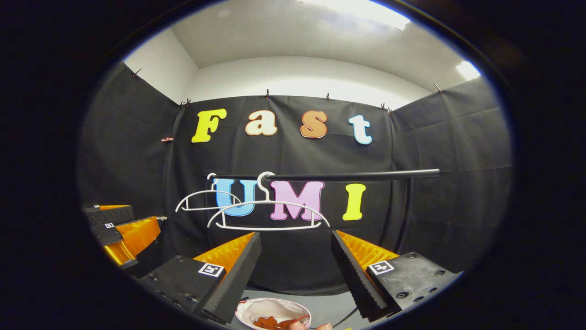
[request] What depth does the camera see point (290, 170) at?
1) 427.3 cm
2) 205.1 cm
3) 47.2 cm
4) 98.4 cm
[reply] 4
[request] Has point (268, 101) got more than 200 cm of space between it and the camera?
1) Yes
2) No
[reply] 2
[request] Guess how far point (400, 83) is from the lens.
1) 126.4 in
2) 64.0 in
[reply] 2
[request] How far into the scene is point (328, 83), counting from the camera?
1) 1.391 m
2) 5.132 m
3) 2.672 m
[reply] 1
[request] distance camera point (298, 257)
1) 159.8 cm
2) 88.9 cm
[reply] 2
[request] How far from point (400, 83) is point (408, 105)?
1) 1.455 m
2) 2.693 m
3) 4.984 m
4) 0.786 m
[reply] 1
